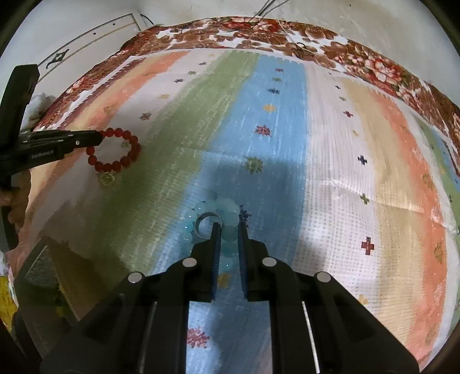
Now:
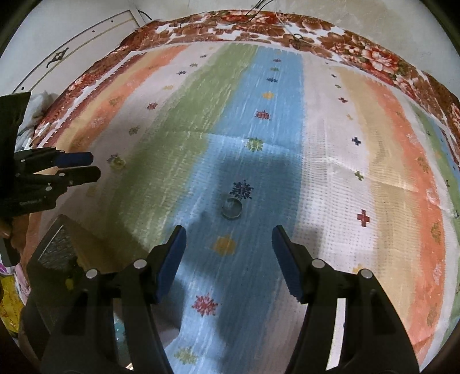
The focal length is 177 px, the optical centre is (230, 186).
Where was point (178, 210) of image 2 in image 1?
[169, 237]
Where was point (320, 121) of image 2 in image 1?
[325, 138]
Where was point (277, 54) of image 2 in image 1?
[279, 63]
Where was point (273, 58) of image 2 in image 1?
[275, 67]
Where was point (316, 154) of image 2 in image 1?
[321, 176]
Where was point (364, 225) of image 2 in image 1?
[368, 253]
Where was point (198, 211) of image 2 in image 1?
[189, 239]
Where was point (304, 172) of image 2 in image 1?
[307, 197]
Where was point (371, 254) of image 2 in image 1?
[374, 284]
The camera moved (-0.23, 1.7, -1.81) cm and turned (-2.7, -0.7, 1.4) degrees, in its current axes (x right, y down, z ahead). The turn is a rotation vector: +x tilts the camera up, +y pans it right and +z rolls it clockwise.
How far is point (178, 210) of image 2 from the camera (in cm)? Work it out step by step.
Same point in image 1: (169, 237)
Lens distortion: too large to triangulate
Depth by eye ≈ 17.4 cm
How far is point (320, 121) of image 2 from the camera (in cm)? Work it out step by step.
Same point in image 1: (325, 138)
Lens distortion: too large to triangulate
Depth by eye ≈ 22.5 cm
